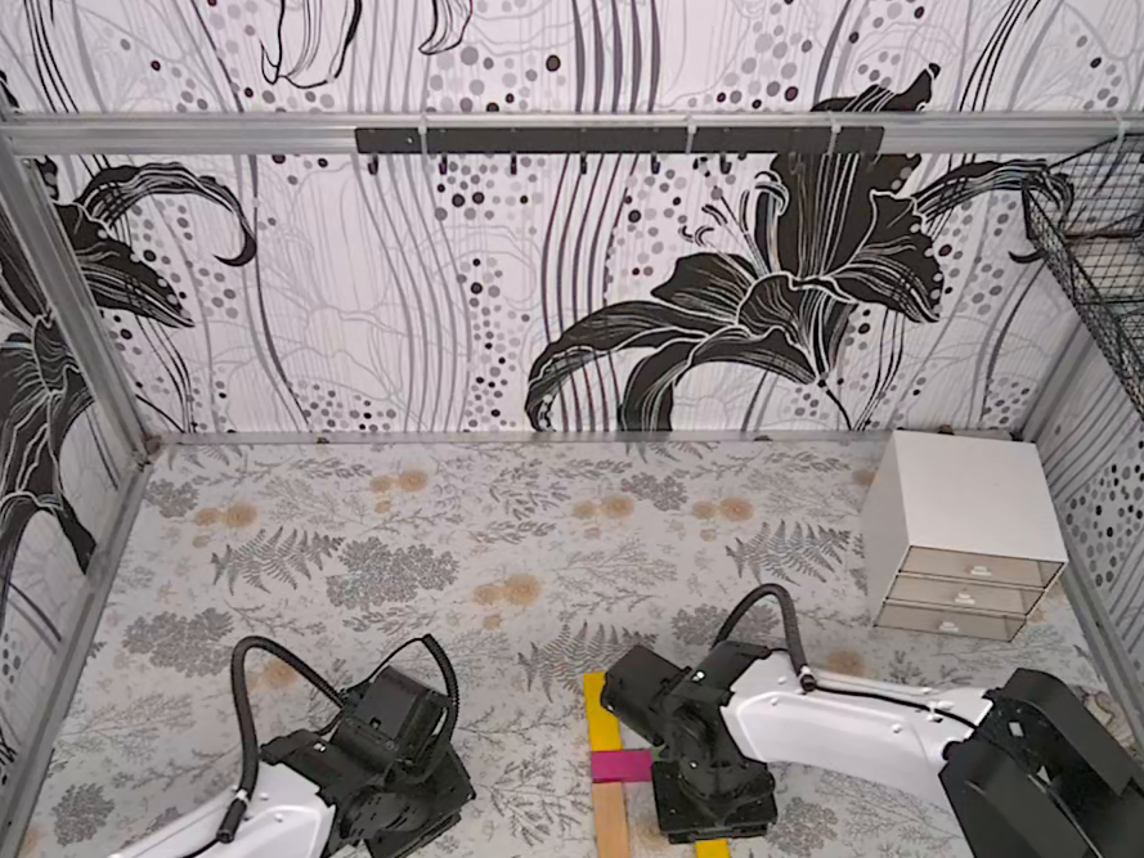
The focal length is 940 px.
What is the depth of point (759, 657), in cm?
67.2
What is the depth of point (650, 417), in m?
1.261
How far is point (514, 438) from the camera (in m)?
1.270
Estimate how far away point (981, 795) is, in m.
0.479
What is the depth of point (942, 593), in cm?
99.0
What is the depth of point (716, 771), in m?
0.726
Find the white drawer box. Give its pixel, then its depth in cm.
(969, 549), 92.2 cm
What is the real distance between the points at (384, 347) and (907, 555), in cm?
65.5
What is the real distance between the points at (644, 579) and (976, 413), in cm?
53.4
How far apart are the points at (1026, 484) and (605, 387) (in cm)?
50.5
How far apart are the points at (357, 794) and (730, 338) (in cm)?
76.5
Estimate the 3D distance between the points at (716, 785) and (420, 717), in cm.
24.1
